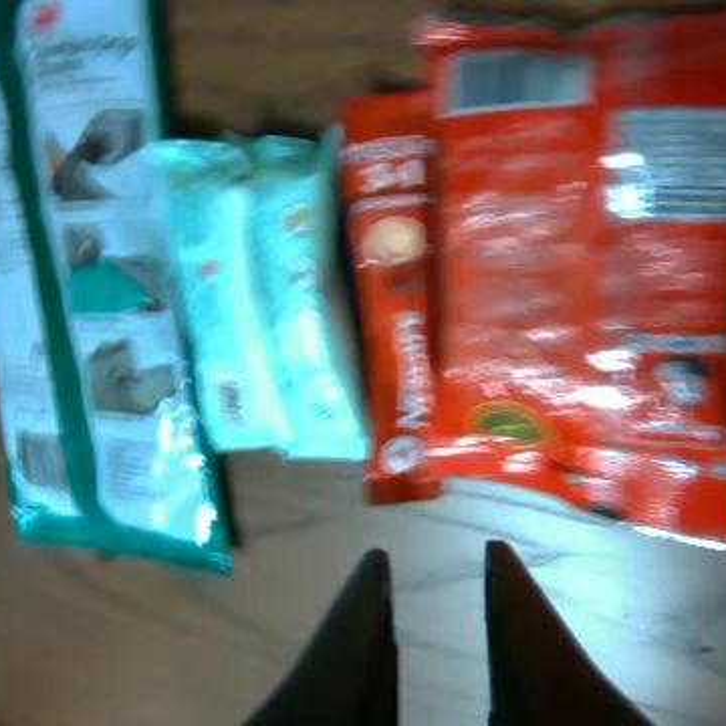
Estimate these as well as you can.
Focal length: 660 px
Should a gripper that must stay clear of the red packet located at <390, 148> avoid moving right from the barcode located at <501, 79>, as seen by the camera?
A. no
B. yes
A
If the camera were pointing due north, would the red packet located at <390, 148> be east or west of the barcode?
A. west
B. east
A
